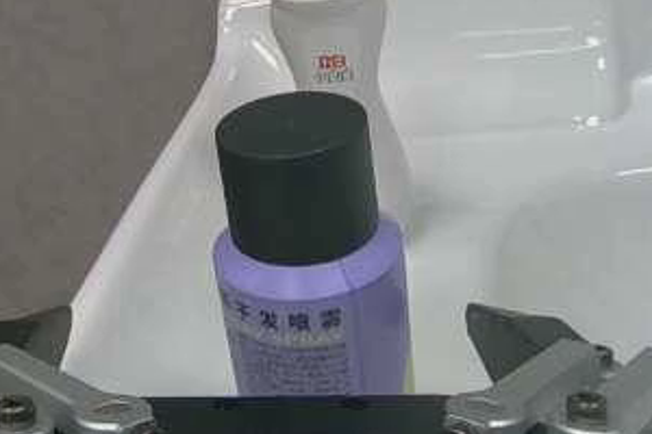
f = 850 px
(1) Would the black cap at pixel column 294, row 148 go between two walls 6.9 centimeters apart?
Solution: Yes
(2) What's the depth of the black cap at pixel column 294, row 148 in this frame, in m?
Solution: 0.172 meters
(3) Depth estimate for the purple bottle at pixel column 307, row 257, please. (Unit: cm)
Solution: 17.5 centimeters
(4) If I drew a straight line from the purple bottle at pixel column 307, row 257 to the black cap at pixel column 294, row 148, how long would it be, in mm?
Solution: 23 millimeters
